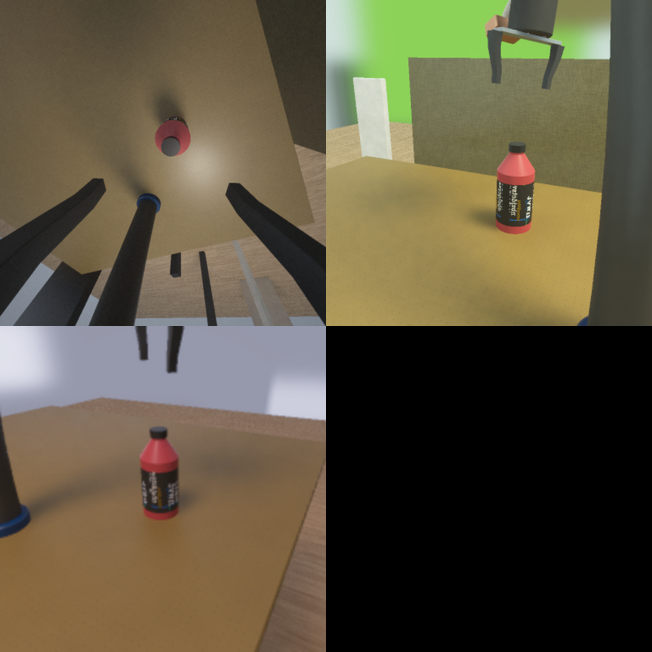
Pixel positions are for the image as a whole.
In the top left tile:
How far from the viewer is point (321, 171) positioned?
1.130 metres

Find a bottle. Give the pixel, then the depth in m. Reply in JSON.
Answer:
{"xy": [171, 142], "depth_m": 0.181}

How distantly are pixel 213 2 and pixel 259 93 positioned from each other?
19.3 centimetres

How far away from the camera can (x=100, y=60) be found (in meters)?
0.283

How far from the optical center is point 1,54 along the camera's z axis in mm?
306

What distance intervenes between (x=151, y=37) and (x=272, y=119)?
0.333 m

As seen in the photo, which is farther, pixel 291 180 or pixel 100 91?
pixel 291 180

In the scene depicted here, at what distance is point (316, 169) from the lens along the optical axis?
1.126 meters

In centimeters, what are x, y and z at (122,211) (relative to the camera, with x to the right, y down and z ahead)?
(-16.9, 20.3, 49.9)

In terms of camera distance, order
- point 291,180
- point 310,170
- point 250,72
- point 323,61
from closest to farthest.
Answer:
1. point 250,72
2. point 291,180
3. point 323,61
4. point 310,170

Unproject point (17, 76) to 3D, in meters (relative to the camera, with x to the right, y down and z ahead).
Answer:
(-0.395, -0.234, 0.324)

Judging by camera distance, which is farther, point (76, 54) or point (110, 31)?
point (76, 54)

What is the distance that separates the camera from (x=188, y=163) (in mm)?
366

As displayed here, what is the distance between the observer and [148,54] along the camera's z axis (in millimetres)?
266

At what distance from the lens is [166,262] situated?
7.094 ft

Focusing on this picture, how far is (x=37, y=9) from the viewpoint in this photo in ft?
0.847

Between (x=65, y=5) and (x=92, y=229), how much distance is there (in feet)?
2.451

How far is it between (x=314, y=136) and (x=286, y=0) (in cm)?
55.1
